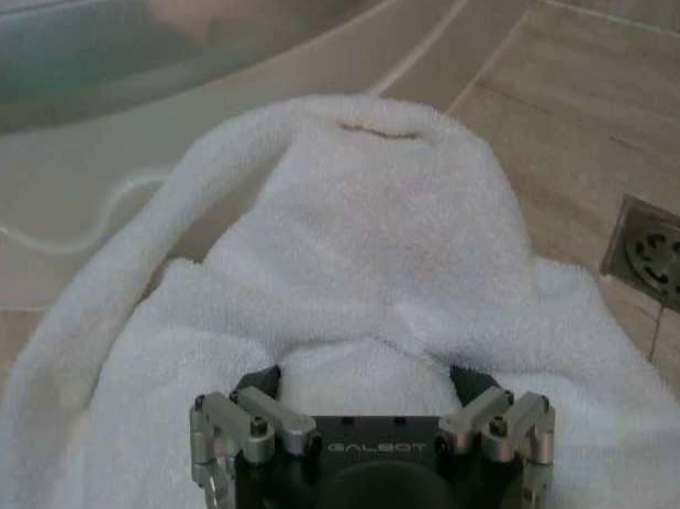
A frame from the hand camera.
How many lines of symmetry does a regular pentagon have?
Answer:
Five
Kindly provide the distance between the surface at <163, 294> and the towel at <355, 242>. A rough figure will do.
Answer:
13 centimeters
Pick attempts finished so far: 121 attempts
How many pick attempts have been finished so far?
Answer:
121 pick attempts have been finished so far.
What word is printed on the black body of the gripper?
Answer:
GALBOT
Give me the depth of the surface at <163, 294>. A rough figure will do.
Answer:
23 centimeters
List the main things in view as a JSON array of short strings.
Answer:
["white towel", "robot gripper", "floor drain", "tiled floor", "bathtub or shower base"]
Calculate the distance from the surface at <111, 329> to the surface at <330, 156>. A rough figure will do.
Answer:
17 centimeters
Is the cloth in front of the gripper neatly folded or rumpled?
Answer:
The cloth is rumpled and lies loosely in a heap.
How far off is the towel at <355, 242> from whoever took this picture? A rough figure will do.
Answer:
23 centimeters
